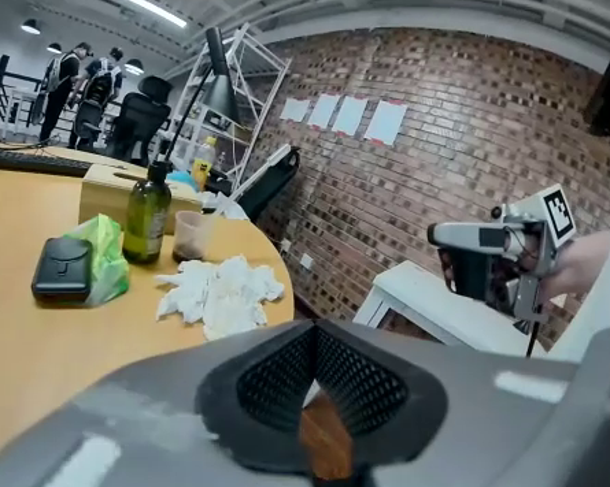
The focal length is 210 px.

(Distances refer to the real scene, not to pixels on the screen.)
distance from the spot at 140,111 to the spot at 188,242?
181.9 centimeters.
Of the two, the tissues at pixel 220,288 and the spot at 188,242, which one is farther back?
The spot at 188,242.
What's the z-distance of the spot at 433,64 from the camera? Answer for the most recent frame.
94.0 centimeters.
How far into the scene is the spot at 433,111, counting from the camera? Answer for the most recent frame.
99.1 centimeters.
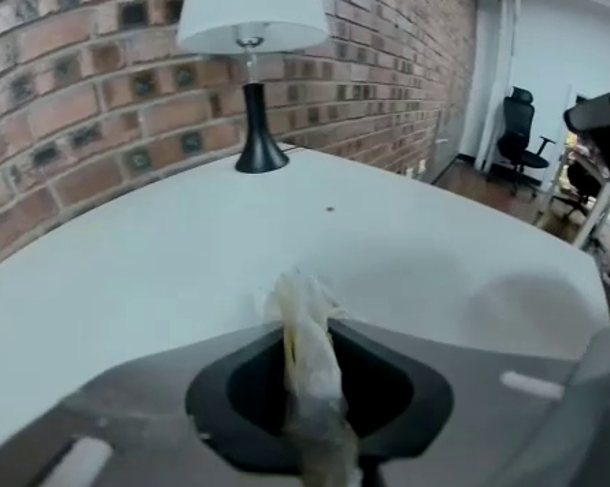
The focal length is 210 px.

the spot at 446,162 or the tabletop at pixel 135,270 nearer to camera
The tabletop at pixel 135,270.
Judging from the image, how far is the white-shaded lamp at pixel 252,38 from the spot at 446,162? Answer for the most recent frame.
245.9 centimeters.
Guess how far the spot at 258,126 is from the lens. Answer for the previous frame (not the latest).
188.8 centimeters.
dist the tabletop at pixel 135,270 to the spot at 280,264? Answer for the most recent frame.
13.6 centimeters.
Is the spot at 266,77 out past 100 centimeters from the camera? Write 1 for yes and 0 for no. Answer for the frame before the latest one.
1
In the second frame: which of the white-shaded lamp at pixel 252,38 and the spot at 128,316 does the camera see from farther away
The white-shaded lamp at pixel 252,38.
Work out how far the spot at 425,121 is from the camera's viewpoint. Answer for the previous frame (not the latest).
102.8 centimeters.
